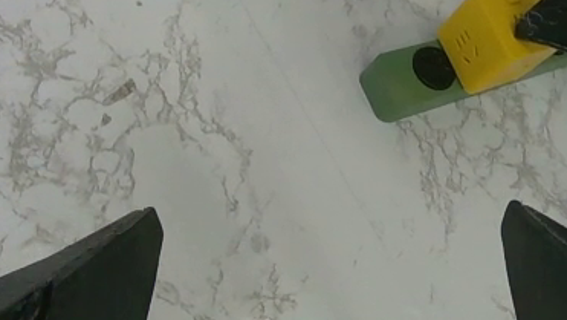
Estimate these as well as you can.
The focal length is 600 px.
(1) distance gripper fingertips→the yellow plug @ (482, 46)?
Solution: Approximately 12.3 inches
